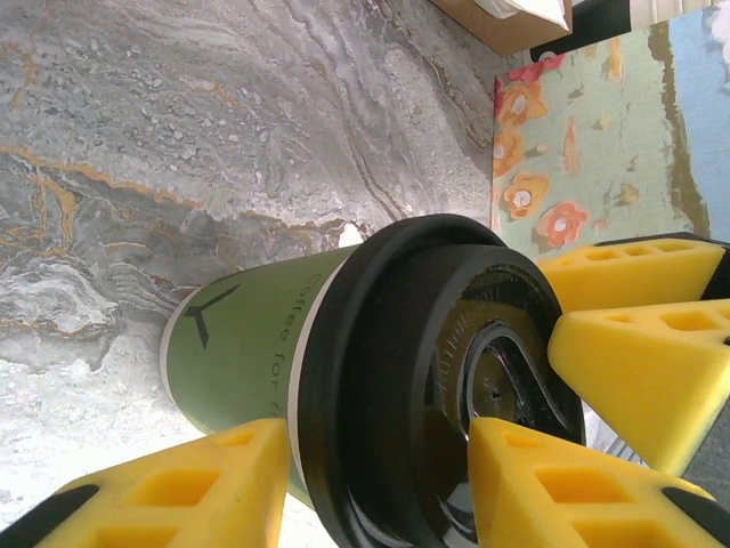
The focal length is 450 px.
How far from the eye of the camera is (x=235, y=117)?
0.194 m

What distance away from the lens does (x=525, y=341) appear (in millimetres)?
116

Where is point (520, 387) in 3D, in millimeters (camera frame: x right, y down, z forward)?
(40, 30, 118)

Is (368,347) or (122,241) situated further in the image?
(122,241)

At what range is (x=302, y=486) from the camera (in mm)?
94

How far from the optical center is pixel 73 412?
5.77 inches

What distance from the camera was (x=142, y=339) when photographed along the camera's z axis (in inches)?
6.43

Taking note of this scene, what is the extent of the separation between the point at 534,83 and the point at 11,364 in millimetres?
369

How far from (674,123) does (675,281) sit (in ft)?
0.647

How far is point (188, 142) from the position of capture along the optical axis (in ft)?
0.584

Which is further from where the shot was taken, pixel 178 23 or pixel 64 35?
pixel 178 23

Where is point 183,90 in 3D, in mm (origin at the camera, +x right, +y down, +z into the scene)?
(-74, -73, 176)

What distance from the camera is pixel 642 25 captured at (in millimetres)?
342

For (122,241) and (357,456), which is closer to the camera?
(357,456)

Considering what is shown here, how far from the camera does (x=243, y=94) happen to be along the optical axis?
0.197m

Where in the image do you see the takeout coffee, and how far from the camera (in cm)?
(244, 343), 11.7 cm

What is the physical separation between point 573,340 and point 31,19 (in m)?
0.188

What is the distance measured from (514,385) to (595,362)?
0.81 inches
